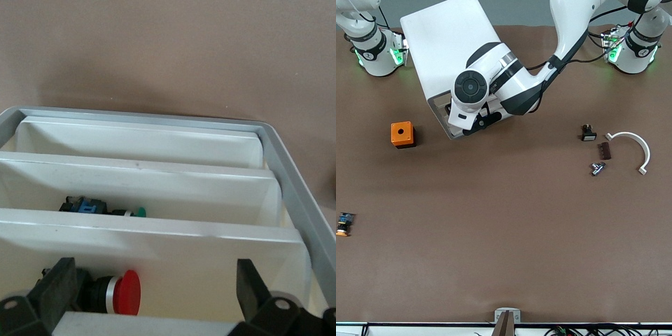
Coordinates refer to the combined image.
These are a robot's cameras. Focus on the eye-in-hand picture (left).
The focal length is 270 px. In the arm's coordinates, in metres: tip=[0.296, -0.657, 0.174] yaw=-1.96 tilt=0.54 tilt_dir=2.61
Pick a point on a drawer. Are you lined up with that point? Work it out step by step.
Drawer: pixel (157, 202)
Where the gripper would land: (162, 239)
Error right in the picture ≈ -0.012 m
Error up in the picture ≈ -0.028 m (as if seen from straight overhead; perspective puts the point's pixel above the landing spot)
Picture right, in the arm's axes = (cos(yaw), sin(yaw)) = (cos(-1.96), sin(-1.96)) = (-0.379, -0.925)
Picture up, in the arm's axes = (-sin(yaw), cos(yaw)) = (0.925, -0.379)
Move = error right × picture right + error up × picture up = -0.012 × (-0.379, -0.925) + (-0.028) × (0.925, -0.379) = (-0.021, 0.022) m
New position = tip + move = (0.296, -0.657) + (-0.021, 0.022) = (0.275, -0.635) m
Distance to move = √((-0.021)² + 0.022²) = 0.030 m
Lined up (within 0.02 m)? 0.030 ≥ 0.02, so no
